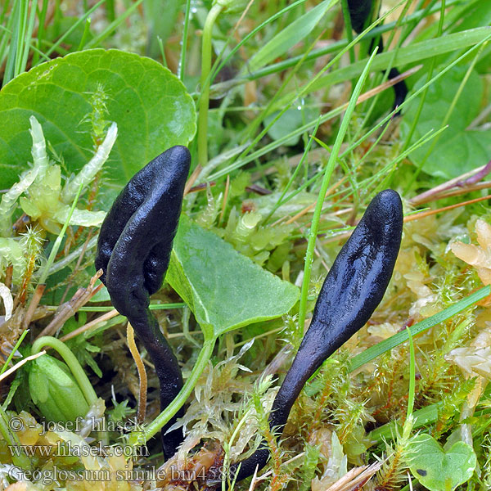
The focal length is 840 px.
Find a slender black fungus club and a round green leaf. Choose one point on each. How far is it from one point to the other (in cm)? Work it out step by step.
Slender black fungus club: pixel (146, 261), depth ~ 12.4 cm
Round green leaf: pixel (223, 282), depth ~ 14.7 cm
Offset across the image ~ 1.2 cm
Depth offset = 14.7 - 12.4 = 2.3 cm
Total distance = sqrt(offset across the image**2 + depth offset**2) = sqrt(1.2**2 + 2.3**2) = 2.6 cm
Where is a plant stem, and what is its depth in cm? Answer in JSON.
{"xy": [323, 193], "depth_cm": 12.8}
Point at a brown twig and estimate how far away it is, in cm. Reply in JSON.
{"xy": [140, 373], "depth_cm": 13.9}
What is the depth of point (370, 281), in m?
0.127
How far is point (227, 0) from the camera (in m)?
0.158
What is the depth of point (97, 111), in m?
0.153
